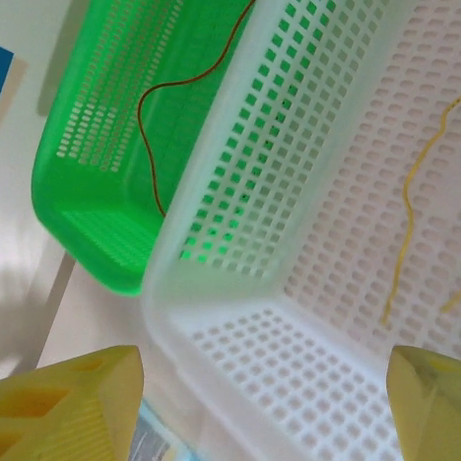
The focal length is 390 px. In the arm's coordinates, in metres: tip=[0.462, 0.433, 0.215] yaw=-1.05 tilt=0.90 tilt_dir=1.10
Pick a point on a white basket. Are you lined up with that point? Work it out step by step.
White basket: at (267, 285)
Where the gripper would land if it went straight down: (433, 339)
Gap right in the image ~ -0.122 m
Gap up in the image ~ 0.040 m
Image right, in the arm's axes = (cos(yaw), sin(yaw)) = (cos(-1.05), sin(-1.05)) = (0.498, -0.867)
Image up, in the arm's axes = (-sin(yaw), cos(yaw)) = (0.867, 0.498)
Move = gap right * image right + gap up * image up = -0.122 * (0.498, -0.867) + 0.040 * (0.867, 0.498) = (-0.026, 0.126) m
Goal = tip + move = (0.462, 0.433) + (-0.026, 0.126) = (0.436, 0.559) m
Distance to move = sqrt((-0.026)**2 + 0.126**2) = 0.129 m
Lined up (within 0.02 m)? 0.129 >= 0.02, so no
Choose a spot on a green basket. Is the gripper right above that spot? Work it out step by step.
Green basket: at (145, 38)
Where the gripper would land if it went straight down: (433, 339)
Gap right in the image ~ -0.266 m
Gap up in the image ~ 0.321 m
Image right, in the arm's axes = (cos(yaw), sin(yaw)) = (cos(-1.05), sin(-1.05)) = (0.498, -0.867)
Image up, in the arm's axes = (-sin(yaw), cos(yaw)) = (0.867, 0.498)
Move = gap right * image right + gap up * image up = -0.266 * (0.498, -0.867) + 0.321 * (0.867, 0.498) = (0.146, 0.390) m
Goal = tip + move = (0.462, 0.433) + (0.146, 0.390) = (0.608, 0.823) m
Distance to move = sqrt(0.146**2 + 0.390**2) = 0.416 m
Lined up (within 0.02 m)? 0.416 >= 0.02, so no
